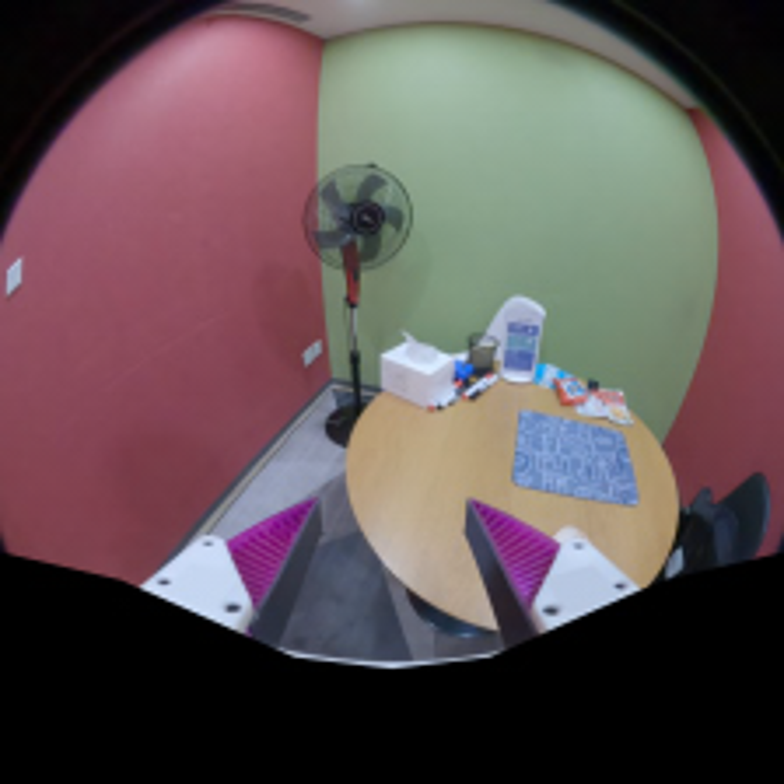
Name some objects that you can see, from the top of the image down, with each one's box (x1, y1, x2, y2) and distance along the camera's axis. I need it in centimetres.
1. black pedestal fan: [304, 164, 413, 444]; 99.0 cm
2. white plastic bottle: [486, 298, 546, 382]; 79.6 cm
3. white tissue box: [382, 343, 455, 406]; 69.1 cm
4. snack packet: [536, 364, 570, 388]; 84.4 cm
5. snack packet: [553, 378, 588, 406]; 73.7 cm
6. snack packet: [595, 388, 634, 424]; 72.3 cm
7. snack packet: [578, 392, 609, 416]; 71.5 cm
8. blue patterned placemat: [511, 410, 637, 504]; 56.9 cm

